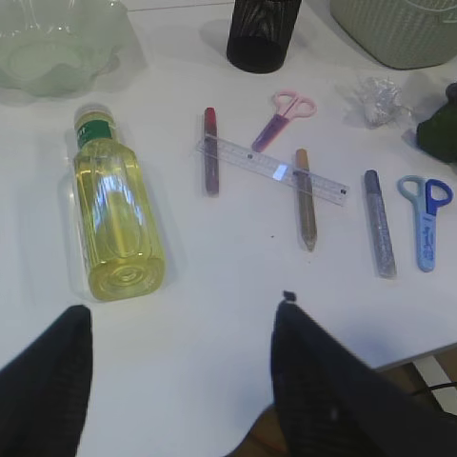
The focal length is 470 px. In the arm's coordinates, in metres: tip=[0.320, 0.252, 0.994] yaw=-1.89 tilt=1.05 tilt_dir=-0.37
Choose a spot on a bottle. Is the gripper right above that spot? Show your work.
Bottle: at (123, 249)
Spot straight below the gripper: below the picture
Gap right in the picture: about -0.026 m
Gap up in the picture: about 0.154 m
Picture right, in the arm's axes = (cos(yaw), sin(yaw)) = (cos(-1.89), sin(-1.89)) = (-0.314, -0.949)
Picture up, in the arm's axes = (-sin(yaw), cos(yaw)) = (0.949, -0.314)
Move = gap right * picture right + gap up * picture up = -0.026 * (-0.314, -0.949) + 0.154 * (0.949, -0.314) = (0.154, -0.024) m
New position = tip + move = (0.320, 0.252) + (0.154, -0.024) = (0.474, 0.228) m
Distance to move = sqrt(0.154^2 + (-0.024)^2) = 0.156 m
Lined up (within 0.02 m)? 0.156 >= 0.02, so no
